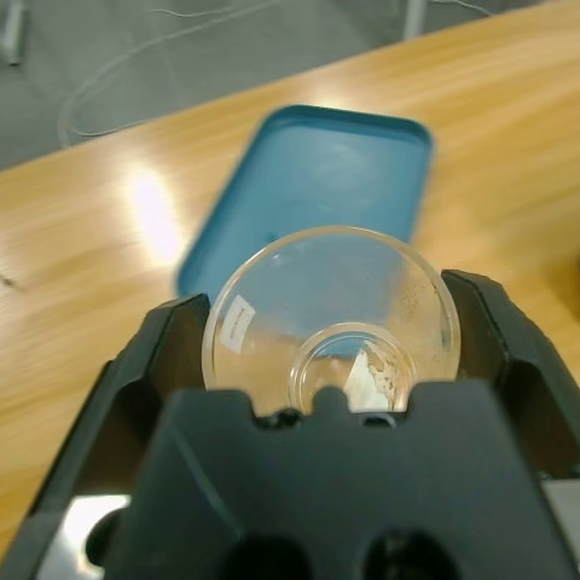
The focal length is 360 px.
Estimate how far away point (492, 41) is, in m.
0.404
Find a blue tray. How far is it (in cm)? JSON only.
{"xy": [319, 166], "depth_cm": 33.5}
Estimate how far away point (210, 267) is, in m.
0.293
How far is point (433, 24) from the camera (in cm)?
182.8
